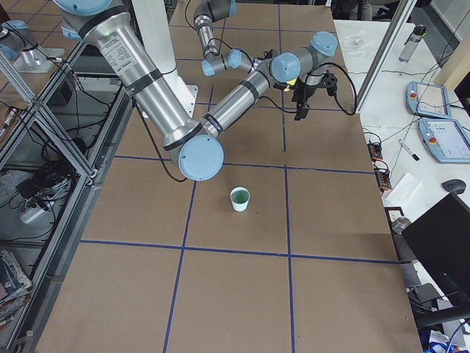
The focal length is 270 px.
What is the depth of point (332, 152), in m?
1.293
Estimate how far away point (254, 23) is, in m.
1.975
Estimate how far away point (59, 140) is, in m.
1.777
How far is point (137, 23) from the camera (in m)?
1.108
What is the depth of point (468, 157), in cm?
136.7
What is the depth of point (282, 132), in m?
1.359
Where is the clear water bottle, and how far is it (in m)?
(420, 30), 1.740 m
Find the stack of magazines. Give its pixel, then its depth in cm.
(15, 285), 152.0 cm
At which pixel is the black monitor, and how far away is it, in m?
(439, 237), 0.826 m
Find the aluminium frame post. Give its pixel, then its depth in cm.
(403, 11), 101.6 cm
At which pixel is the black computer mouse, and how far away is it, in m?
(458, 186), 1.276 m
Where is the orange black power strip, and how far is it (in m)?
(380, 170), 1.310 m
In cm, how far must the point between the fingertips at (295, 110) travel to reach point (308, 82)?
18.8
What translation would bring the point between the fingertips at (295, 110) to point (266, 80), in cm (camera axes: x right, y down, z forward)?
-13.5, -5.3, -19.3
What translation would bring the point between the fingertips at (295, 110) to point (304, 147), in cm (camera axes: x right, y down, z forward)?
9.5, 12.3, 23.6
